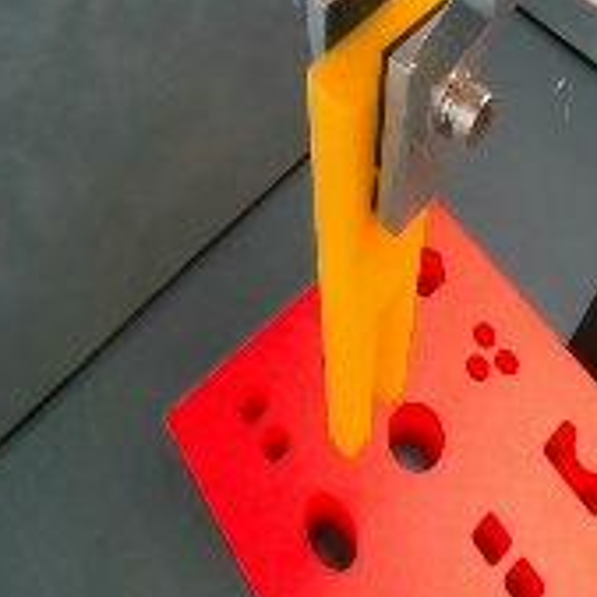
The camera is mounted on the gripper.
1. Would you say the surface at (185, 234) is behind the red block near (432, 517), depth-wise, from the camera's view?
yes
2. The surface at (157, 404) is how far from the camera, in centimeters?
It's about 41.6 centimeters away.
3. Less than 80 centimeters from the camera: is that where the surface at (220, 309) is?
yes
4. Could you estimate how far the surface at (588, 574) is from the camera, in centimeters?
It's 30.4 centimeters away.
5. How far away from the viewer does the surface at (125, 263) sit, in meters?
Roughly 0.425 meters from the viewpoint.
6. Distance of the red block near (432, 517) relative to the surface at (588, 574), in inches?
It comes to 3.5 inches.
